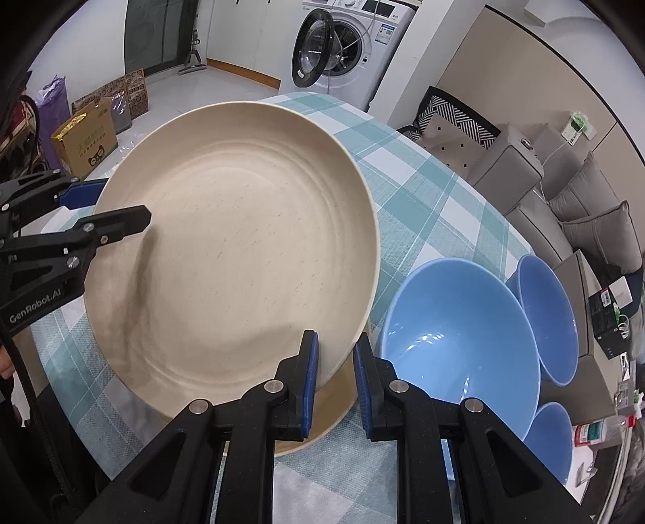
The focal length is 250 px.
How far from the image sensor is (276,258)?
0.468 ft

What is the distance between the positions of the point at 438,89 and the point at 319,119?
4.483 feet

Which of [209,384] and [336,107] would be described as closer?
[209,384]

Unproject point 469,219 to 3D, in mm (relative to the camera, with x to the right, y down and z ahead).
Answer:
(236, -103, 377)

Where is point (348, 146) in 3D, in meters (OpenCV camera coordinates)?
(0.024, -0.221, 0.371)

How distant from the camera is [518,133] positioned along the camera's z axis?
2.838 ft

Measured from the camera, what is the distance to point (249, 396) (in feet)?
0.230

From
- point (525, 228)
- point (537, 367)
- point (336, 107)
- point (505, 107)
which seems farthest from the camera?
point (505, 107)

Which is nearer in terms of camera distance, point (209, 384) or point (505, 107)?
point (209, 384)

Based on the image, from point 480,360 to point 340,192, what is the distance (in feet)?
0.673

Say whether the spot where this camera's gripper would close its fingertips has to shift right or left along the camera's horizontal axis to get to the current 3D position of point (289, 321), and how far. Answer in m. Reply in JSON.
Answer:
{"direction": "left", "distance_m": 0.026}

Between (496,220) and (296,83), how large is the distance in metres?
1.206

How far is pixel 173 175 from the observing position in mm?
140

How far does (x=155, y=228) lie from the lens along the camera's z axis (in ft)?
0.447

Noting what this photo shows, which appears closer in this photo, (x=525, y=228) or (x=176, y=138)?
(x=176, y=138)

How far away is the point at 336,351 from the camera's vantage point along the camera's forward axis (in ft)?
0.378

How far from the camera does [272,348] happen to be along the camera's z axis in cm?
13.2

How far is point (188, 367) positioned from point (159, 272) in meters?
0.064

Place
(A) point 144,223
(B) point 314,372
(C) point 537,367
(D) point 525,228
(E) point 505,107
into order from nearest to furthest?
(B) point 314,372 < (A) point 144,223 < (C) point 537,367 < (D) point 525,228 < (E) point 505,107

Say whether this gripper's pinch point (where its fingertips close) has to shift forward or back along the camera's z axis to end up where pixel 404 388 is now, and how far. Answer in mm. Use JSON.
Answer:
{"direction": "back", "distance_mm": 56}

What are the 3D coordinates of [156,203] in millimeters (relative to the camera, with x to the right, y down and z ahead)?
(-128, -54, 138)

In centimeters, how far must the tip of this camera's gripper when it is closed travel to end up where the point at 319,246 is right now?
5.8

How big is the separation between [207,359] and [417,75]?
1386 millimetres

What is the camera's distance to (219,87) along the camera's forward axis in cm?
124.9

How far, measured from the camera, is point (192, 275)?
5.33 inches

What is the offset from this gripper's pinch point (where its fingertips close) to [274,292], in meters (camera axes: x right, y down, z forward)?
(-0.036, -0.029, 0.010)

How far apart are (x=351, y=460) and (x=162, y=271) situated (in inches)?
8.11
